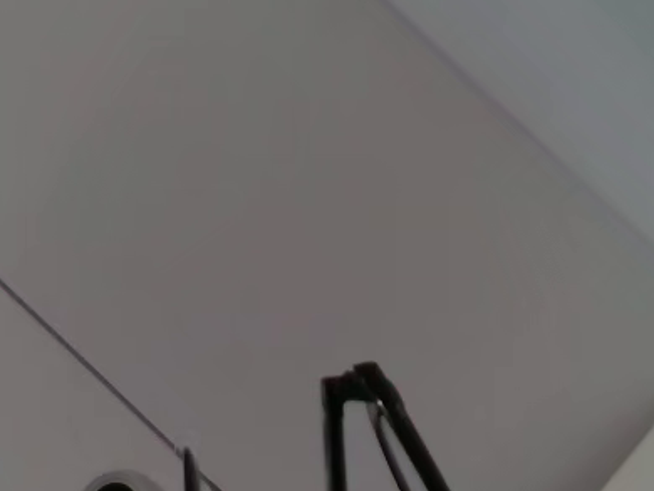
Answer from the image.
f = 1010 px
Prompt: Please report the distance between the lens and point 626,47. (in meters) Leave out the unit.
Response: 0.653

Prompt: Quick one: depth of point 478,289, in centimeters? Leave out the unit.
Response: 84.7

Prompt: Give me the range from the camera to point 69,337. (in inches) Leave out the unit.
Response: 33.3

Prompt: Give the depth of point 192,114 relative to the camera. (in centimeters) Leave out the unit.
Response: 83.0

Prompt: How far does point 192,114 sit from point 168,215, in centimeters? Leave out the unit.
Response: 8.6

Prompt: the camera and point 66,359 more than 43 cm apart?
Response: Yes.

